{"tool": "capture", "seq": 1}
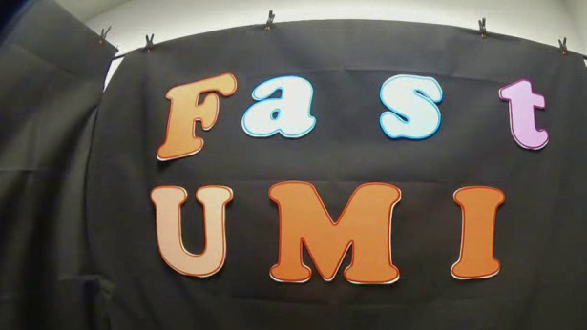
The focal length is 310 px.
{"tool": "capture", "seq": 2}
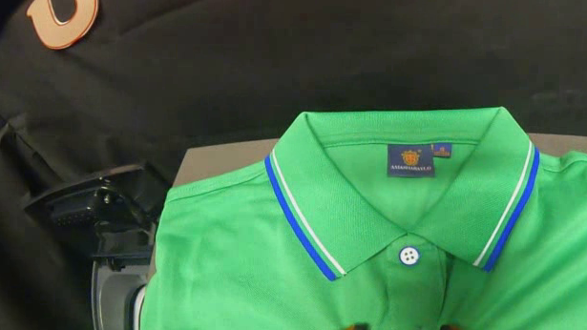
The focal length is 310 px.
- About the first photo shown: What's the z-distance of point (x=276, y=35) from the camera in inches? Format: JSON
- {"value_in": 43.6}
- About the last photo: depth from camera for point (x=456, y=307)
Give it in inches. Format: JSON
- {"value_in": 4.5}
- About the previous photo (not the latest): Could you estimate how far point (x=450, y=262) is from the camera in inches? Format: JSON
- {"value_in": 29.9}
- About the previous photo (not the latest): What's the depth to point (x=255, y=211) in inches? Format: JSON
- {"value_in": 36.0}
